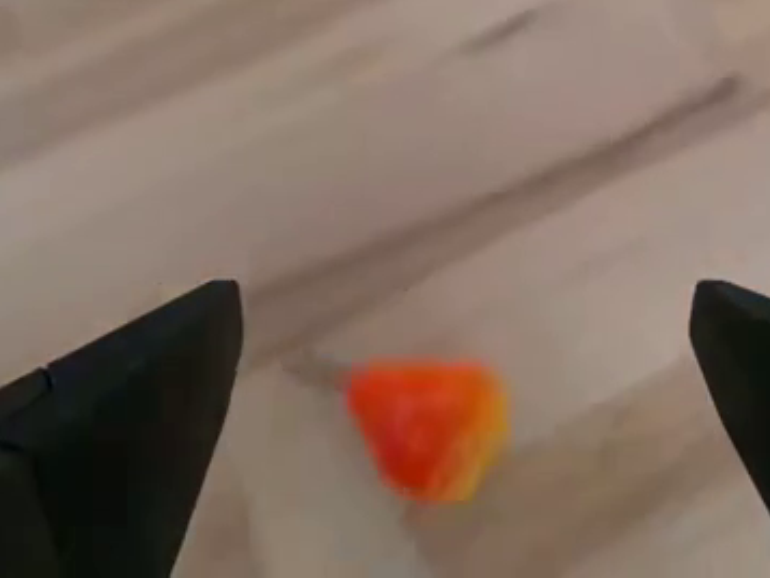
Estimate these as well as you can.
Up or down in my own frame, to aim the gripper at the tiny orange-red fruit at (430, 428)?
down
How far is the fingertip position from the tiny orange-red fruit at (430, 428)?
3.8 cm
